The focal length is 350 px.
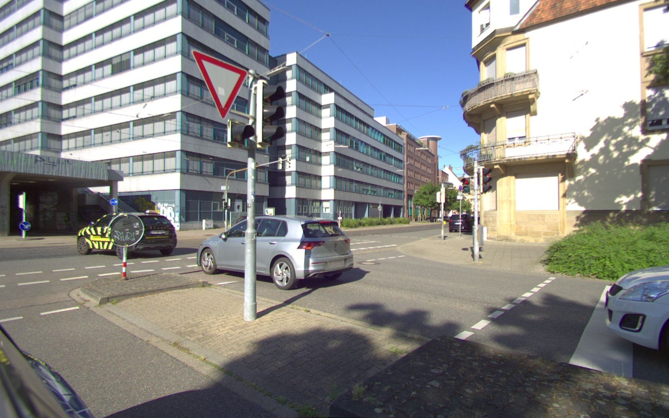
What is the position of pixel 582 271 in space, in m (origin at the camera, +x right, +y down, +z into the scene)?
(6.68, 1.63, 9.18)

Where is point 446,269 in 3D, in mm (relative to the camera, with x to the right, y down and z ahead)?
(3464, 1778, 10279)

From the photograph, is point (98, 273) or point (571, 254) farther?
point (571, 254)

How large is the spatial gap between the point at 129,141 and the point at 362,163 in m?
39.5

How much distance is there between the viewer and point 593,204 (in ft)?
53.8

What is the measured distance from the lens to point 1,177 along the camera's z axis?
83.8ft

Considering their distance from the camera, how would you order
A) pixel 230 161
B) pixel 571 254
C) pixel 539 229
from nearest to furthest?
pixel 571 254 → pixel 539 229 → pixel 230 161

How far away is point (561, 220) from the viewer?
677 inches

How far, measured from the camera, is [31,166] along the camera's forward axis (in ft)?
85.3

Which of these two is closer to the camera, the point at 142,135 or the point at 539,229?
the point at 539,229

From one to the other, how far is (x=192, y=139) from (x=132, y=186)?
886 cm

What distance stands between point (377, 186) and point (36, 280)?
67.2 meters

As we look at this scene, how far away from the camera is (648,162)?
15.2m

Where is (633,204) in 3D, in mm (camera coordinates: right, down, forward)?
(13537, -136, 15480)

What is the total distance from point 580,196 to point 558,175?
4.72ft

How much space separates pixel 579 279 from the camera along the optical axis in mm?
8835

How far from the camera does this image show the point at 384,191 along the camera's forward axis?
3033 inches

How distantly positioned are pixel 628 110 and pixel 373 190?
5532 cm

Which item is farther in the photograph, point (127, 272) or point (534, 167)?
point (534, 167)

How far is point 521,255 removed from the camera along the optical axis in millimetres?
13466

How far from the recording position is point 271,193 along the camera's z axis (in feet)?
169

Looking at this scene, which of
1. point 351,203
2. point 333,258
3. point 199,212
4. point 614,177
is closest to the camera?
point 333,258

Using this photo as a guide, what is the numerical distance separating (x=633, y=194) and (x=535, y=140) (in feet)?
15.1
